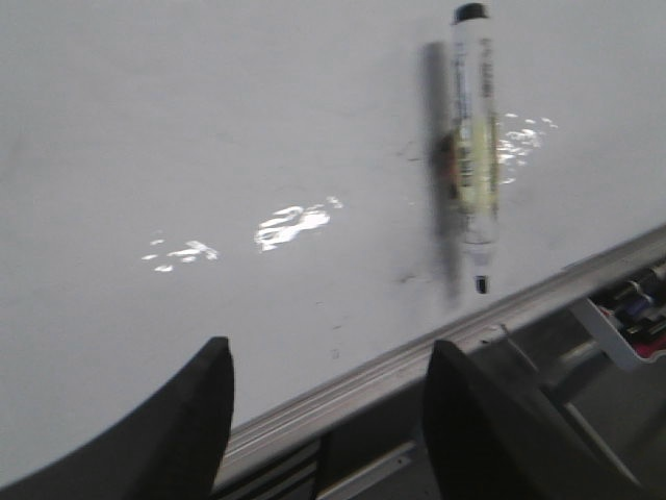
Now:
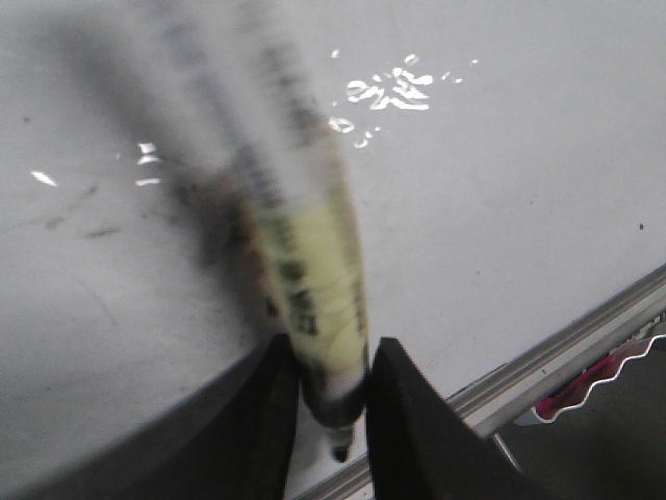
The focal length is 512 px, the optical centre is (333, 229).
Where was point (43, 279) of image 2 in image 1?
[394, 175]
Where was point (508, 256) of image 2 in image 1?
[591, 187]
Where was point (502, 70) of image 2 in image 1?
[573, 86]
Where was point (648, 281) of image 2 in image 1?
out of view
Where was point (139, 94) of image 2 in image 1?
[424, 104]
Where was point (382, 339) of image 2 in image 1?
on the gripper
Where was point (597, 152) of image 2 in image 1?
[638, 129]
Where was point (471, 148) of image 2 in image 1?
[562, 125]
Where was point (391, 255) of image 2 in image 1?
[526, 179]
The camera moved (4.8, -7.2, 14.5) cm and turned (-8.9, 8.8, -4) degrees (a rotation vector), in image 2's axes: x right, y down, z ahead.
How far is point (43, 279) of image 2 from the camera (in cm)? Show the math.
Match in image 1: (394, 175)
Lens distortion: small
Corrected for the turn = (394, 175) rotated by (8.9, -8.8, 4) degrees = (322, 95)
Parallax in x = 322 - 43 = 279 px
Pixels from centre = 322 - 333 = -11 px
Depth = (focal length * move right - pixels from centre * move ahead) / parallax = (512 * 4.8 - (-11) * 14.5) / 279 = (2457.6 - (-159.5)) / 279 = 2617.1 / 279 = 9.4 cm
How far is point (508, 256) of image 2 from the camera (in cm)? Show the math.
Match in image 1: (591, 187)
Lens distortion: small
Corrected for the turn = (591, 187) rotated by (8.9, -8.8, 4) degrees = (508, 125)
Parallax in y = 125 - 256 = -131 px
Pixels from centre = 125 - 229 = -104 px
Depth = (focal length * move down - pixels from centre * move ahead) / parallax = (512 * (-7.2) - (-104) * 14.5) / (-131) = (-3686.4 - (-1508)) / (-131) = -2178.4 / (-131) = 16.6 cm
